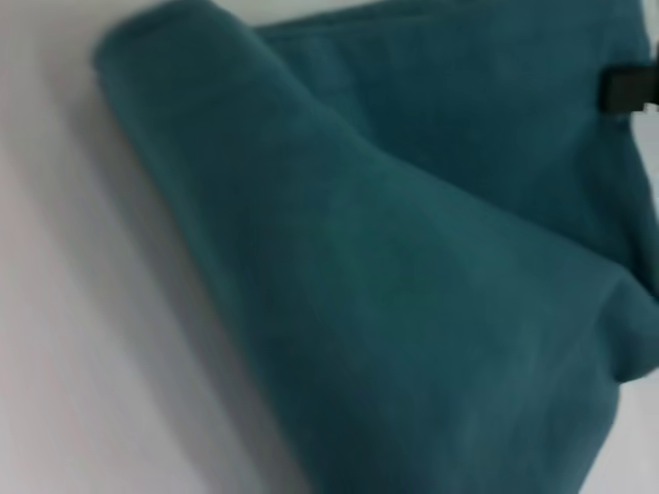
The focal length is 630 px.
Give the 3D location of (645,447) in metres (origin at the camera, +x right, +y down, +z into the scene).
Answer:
(0.206, 0.126, 0.404)

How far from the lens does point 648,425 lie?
0.413 meters

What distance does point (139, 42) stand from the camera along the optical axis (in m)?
0.189

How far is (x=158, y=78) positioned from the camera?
189 mm

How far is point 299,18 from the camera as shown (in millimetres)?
235

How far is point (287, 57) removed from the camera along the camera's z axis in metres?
0.222

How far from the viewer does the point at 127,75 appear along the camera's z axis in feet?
0.613

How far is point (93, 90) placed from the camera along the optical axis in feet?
0.605

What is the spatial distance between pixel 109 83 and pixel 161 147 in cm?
2.3

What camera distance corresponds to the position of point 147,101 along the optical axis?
0.615ft

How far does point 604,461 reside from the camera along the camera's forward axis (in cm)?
35.8

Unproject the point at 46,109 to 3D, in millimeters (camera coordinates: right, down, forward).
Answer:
(-76, -39, 174)

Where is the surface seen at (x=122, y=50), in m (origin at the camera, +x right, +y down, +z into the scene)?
(-0.059, -0.059, 0.187)
